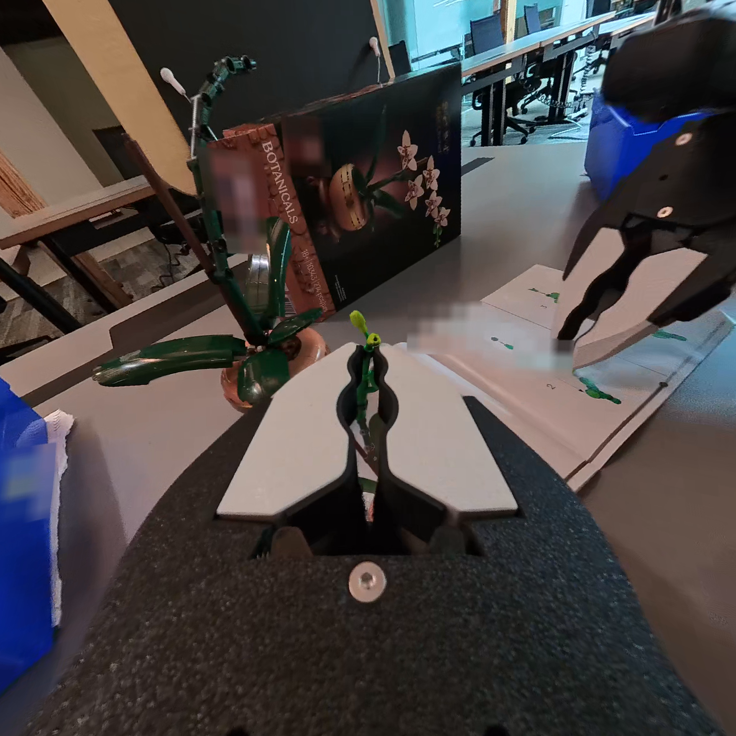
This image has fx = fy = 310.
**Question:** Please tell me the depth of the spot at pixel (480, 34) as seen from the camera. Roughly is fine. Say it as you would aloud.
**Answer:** One hundred eleven inches

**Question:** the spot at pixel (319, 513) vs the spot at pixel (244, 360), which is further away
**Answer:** The spot at pixel (244, 360)

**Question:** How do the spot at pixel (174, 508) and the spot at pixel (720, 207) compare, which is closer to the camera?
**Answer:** The spot at pixel (174, 508)

